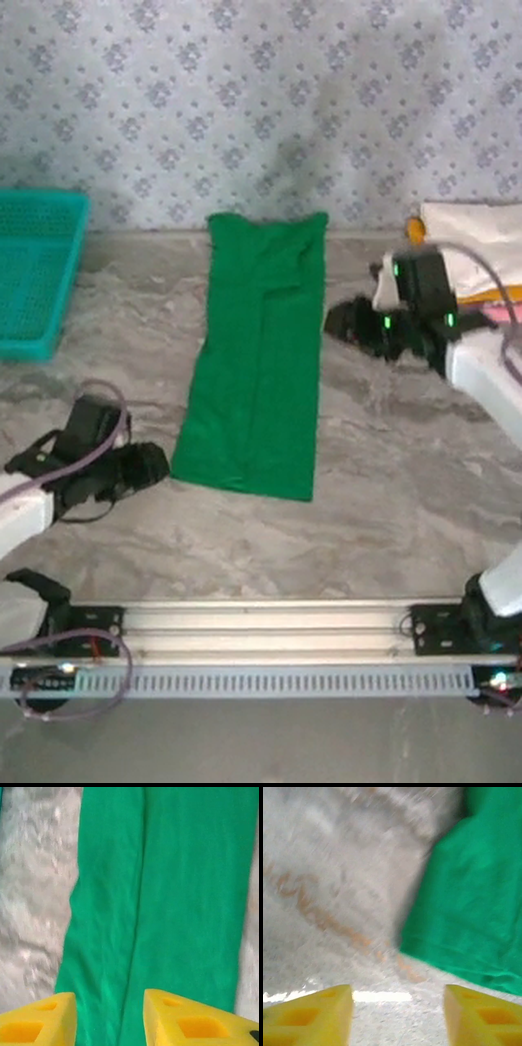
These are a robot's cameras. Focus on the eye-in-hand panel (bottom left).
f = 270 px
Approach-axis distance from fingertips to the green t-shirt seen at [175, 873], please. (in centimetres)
It's 18.2 cm.
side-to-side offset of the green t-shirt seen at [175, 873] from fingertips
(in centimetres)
Probably 6.7 cm to the right.
